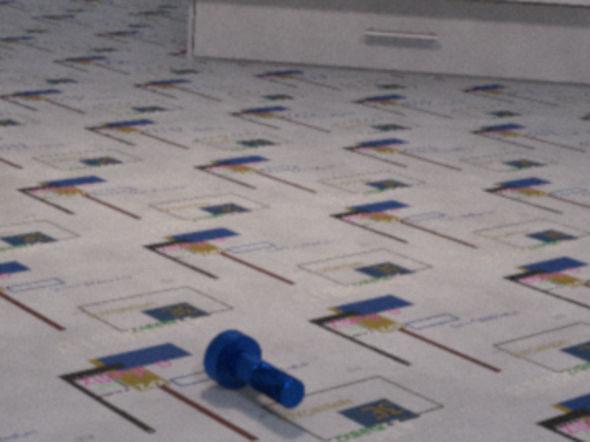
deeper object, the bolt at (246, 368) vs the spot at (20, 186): The spot at (20, 186)
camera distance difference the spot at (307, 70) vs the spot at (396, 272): 101 cm
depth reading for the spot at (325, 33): 220 cm
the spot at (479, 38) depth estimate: 219 cm
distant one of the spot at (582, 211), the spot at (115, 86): The spot at (115, 86)
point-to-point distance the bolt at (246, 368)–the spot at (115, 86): 113 cm
